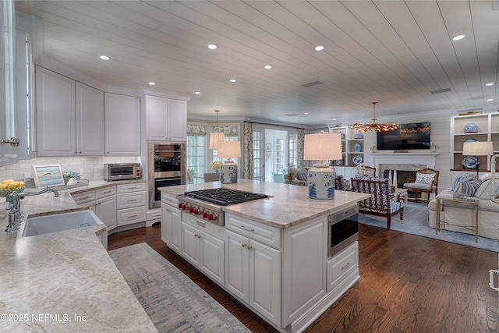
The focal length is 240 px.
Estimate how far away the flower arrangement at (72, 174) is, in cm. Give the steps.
Edges: (62, 174), (79, 174)
True span ~ 26.0 cm
Span in pixels = 79 - 62 = 17 px
Depth = focal length * true span / span in pixels = 240 * 26.0 / 17 = 367.1 cm
